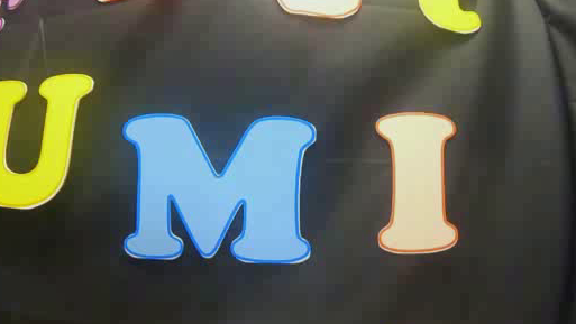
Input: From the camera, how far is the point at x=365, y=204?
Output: 63.8 cm
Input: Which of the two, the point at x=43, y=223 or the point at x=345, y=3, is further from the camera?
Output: the point at x=345, y=3
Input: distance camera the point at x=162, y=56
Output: 64.1 cm
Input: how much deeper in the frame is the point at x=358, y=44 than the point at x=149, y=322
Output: 11.2 cm
